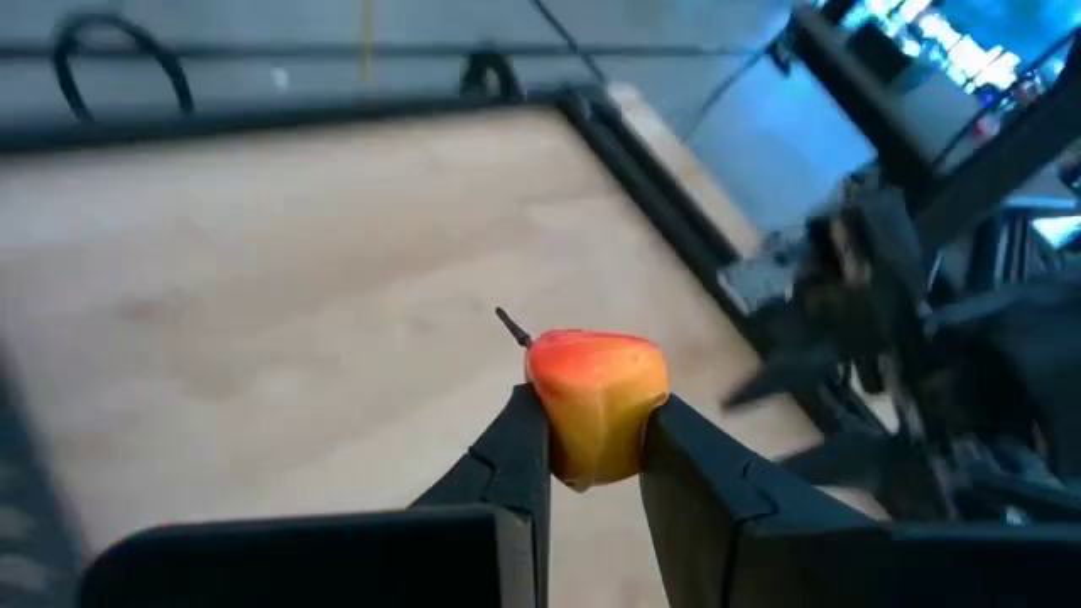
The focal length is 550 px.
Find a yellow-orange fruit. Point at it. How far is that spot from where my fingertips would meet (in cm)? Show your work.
Where the fingertips would meet: pixel (595, 405), depth ≈ 11.0 cm
Yellow-orange fruit: pixel (595, 372), depth ≈ 9.4 cm
Forward = object depth - fingertip depth = 9.4 - 11.0 = -1.6 cm
Right of the fingertips ≈ -0.1 cm
Down from the fingertips ≈ -0.8 cm
Straight-line distance = √(forward² + right² + down²) = √((-1.6)² + (-0.1)² + (-0.8)²) = 1.8 cm
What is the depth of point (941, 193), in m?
0.462
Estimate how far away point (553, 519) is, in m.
0.070
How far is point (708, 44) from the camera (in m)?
3.538
